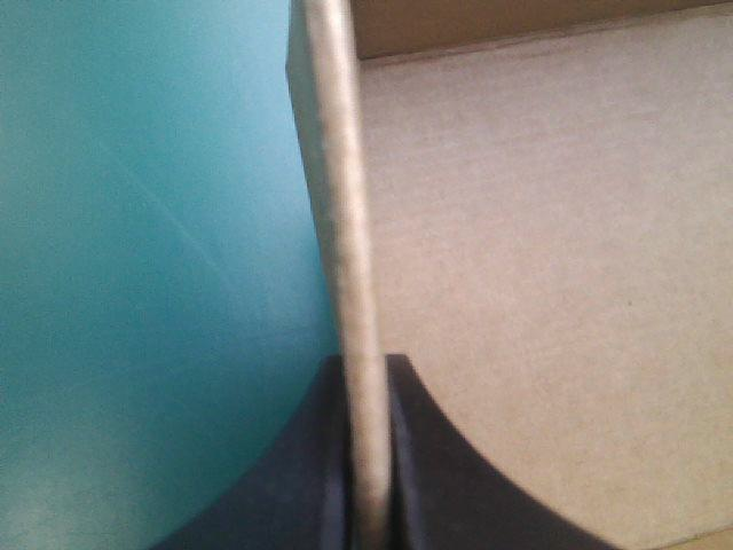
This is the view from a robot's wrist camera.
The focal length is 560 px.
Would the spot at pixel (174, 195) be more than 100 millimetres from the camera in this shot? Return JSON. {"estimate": true}
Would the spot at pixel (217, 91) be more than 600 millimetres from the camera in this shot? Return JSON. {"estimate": false}
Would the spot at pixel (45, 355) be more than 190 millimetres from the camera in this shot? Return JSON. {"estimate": true}
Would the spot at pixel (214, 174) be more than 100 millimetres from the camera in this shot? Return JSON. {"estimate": true}
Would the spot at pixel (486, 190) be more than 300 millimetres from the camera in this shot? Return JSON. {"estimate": false}
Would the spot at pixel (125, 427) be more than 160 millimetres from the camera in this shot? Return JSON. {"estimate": true}
